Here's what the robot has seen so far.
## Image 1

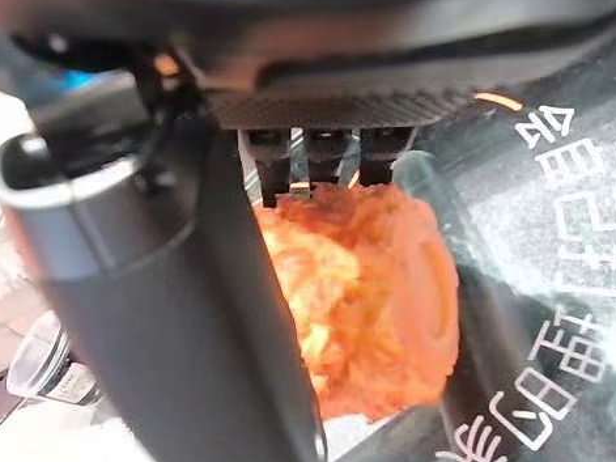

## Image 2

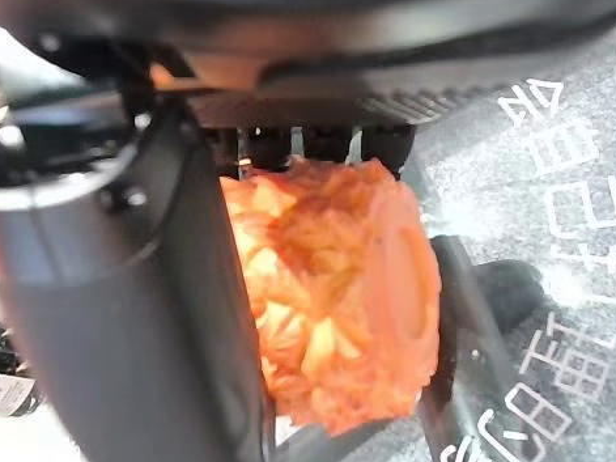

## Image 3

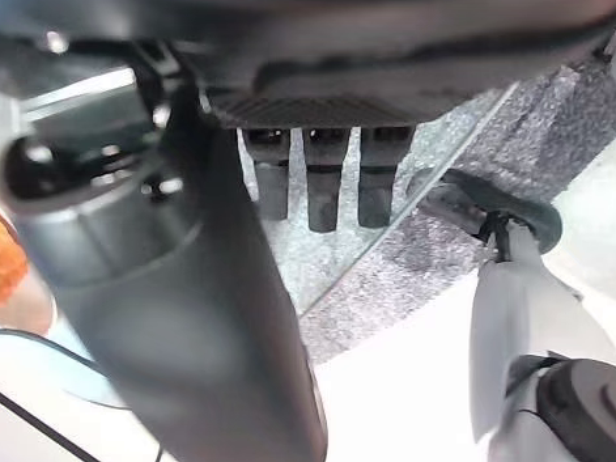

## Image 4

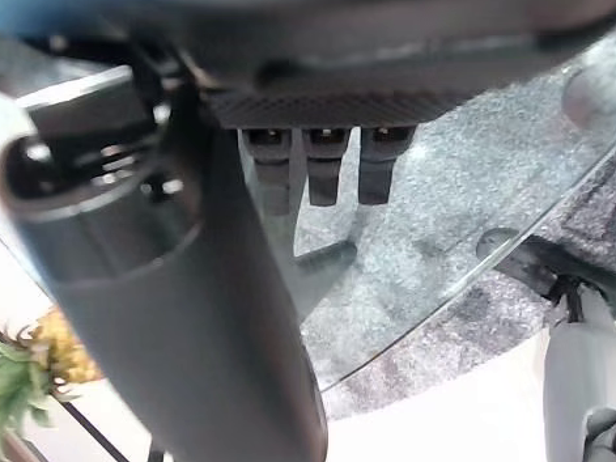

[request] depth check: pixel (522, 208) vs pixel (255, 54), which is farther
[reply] Pixel (522, 208).
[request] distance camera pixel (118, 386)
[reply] Around 2.6in.
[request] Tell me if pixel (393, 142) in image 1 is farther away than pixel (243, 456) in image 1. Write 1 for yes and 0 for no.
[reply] 1
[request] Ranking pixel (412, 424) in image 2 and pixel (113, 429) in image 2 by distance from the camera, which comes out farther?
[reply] Pixel (412, 424) in image 2.
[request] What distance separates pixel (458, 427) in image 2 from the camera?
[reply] Around 5.4in.
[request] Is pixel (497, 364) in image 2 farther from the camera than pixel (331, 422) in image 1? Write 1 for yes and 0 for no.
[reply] 0
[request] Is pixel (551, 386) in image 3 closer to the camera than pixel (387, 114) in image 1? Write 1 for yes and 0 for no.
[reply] 0
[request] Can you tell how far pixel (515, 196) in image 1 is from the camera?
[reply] Around 7.1in.
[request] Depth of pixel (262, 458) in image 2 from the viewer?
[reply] Around 2.7in.
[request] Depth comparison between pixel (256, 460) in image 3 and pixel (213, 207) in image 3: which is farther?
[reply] Pixel (256, 460) in image 3.
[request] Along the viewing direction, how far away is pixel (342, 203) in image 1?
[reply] Around 5.2in.
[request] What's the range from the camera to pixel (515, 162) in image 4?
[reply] Around 8.8in.
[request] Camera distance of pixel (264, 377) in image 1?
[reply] Around 2.3in.
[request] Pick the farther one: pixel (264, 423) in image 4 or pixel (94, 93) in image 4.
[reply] Pixel (264, 423) in image 4.
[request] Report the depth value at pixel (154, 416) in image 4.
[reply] Around 2.7in.
